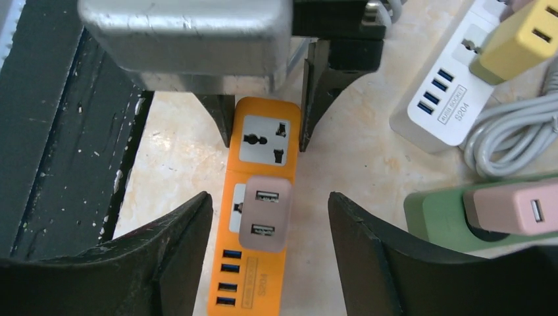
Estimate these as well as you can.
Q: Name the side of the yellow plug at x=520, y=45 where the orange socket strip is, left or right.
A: left
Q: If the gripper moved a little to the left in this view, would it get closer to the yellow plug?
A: no
